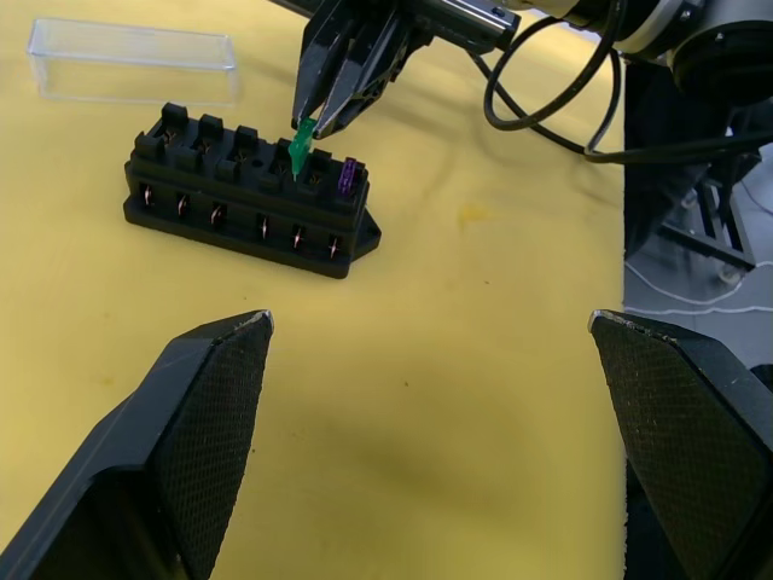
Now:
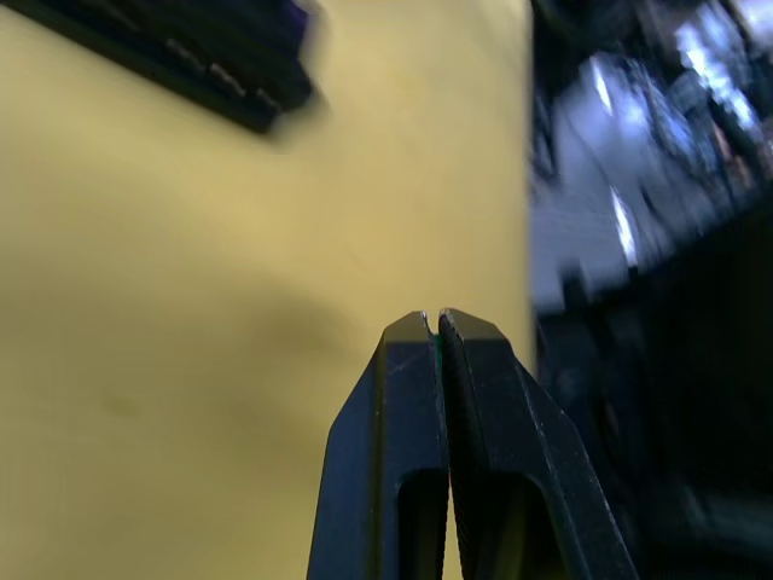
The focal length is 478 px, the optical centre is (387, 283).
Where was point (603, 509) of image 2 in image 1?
on the gripper
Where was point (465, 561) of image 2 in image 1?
on the gripper
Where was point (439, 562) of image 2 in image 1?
on the gripper
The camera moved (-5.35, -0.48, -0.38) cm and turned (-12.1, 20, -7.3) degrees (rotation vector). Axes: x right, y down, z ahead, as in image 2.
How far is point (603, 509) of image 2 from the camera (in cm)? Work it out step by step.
Match in image 1: it moves with the camera, so can't triangulate
Depth: about 5.7 cm
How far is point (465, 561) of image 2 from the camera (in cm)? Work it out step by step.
Match in image 1: it moves with the camera, so can't triangulate
Depth: about 6.9 cm
